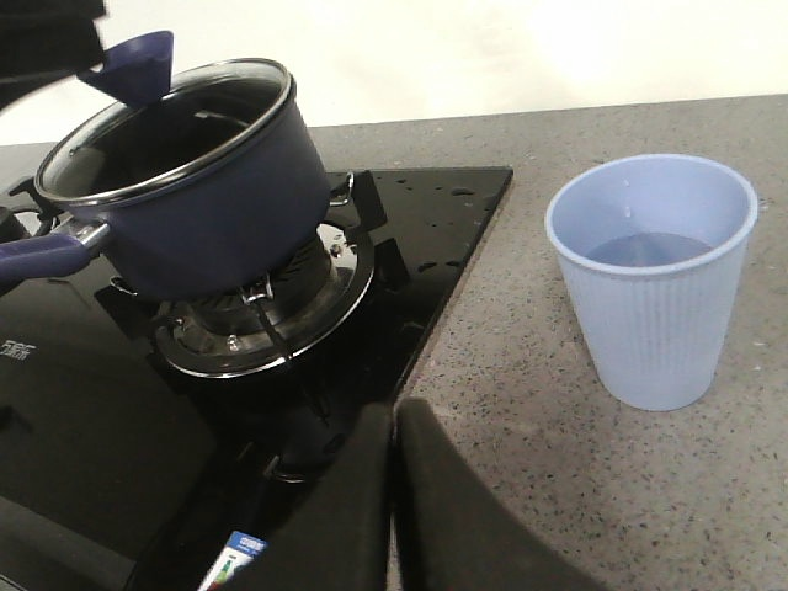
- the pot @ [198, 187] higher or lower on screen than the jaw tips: higher
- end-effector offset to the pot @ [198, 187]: left 0.108 metres, up 0.002 metres, forward 0.236 metres
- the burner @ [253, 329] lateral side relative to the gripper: left
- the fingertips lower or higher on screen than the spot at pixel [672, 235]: lower
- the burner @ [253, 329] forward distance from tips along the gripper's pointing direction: 0.284 metres
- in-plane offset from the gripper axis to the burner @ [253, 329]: left 0.098 metres, down 0.107 metres
